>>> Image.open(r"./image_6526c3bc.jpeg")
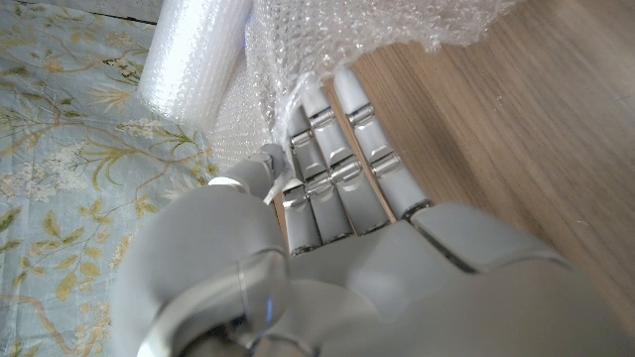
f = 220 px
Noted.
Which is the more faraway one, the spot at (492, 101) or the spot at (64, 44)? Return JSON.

{"estimate": "spot at (64, 44)"}

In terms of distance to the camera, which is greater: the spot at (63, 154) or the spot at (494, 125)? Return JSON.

{"estimate": "spot at (63, 154)"}

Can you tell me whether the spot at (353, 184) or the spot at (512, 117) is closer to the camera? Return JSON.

{"estimate": "spot at (353, 184)"}

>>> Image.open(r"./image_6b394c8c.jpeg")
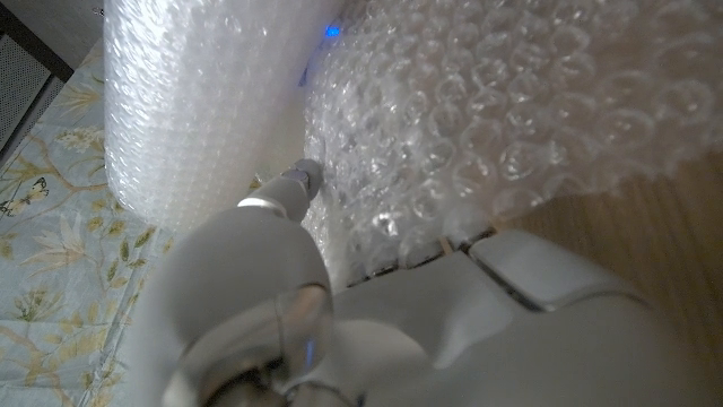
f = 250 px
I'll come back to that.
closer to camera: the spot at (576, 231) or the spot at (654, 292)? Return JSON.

{"estimate": "spot at (654, 292)"}

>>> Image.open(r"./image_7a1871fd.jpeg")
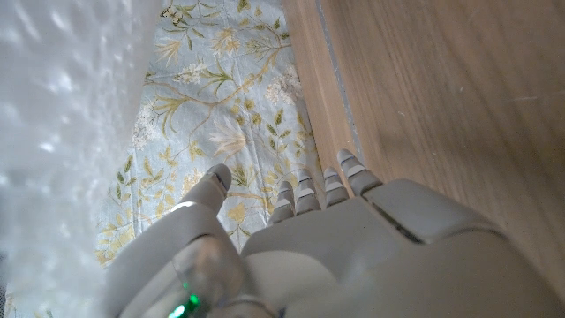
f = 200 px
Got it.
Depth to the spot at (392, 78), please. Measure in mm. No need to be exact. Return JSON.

{"estimate_mm": 174}

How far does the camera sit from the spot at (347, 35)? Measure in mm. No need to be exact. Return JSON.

{"estimate_mm": 239}

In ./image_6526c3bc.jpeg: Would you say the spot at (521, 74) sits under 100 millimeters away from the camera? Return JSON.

{"estimate": false}

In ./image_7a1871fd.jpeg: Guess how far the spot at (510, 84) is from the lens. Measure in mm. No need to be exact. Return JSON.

{"estimate_mm": 93}

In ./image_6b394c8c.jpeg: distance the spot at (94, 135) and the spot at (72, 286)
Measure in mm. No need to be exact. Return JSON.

{"estimate_mm": 342}

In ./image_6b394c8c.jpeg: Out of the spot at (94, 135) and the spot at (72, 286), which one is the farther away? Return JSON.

{"estimate": "spot at (94, 135)"}

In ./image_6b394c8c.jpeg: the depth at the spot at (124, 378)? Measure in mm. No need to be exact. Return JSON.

{"estimate_mm": 413}

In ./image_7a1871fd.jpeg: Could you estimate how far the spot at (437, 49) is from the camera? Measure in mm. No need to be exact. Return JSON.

{"estimate_mm": 126}

